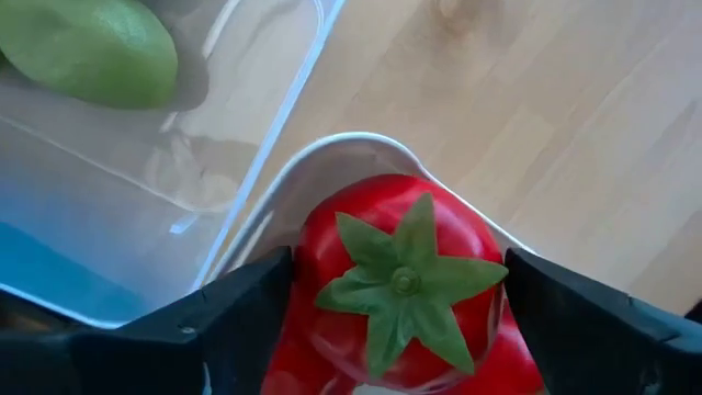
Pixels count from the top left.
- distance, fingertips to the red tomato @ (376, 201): 0.026 metres
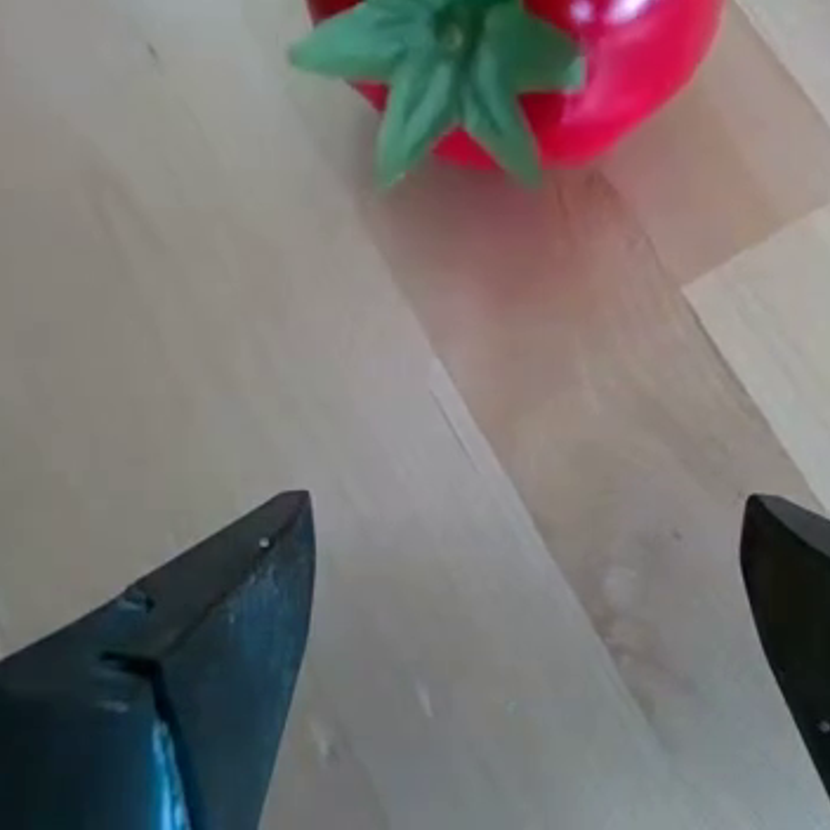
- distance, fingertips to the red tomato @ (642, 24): 0.080 metres
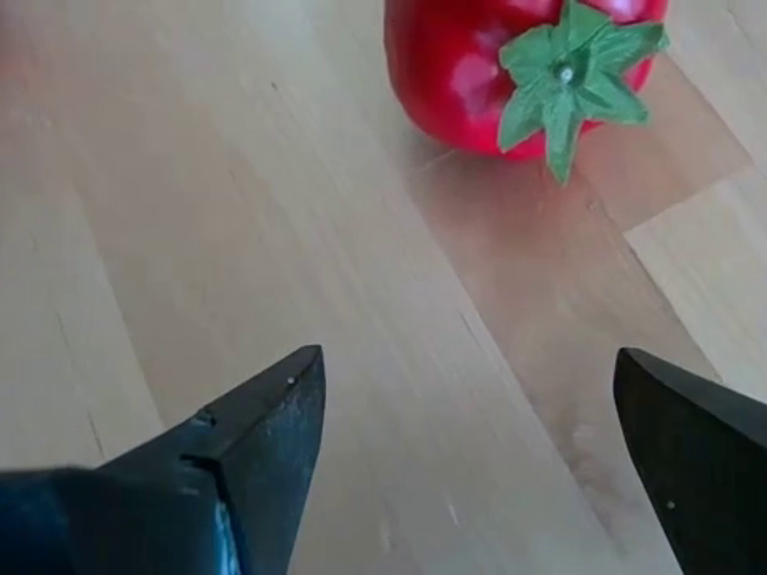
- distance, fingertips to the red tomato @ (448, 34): 0.078 metres
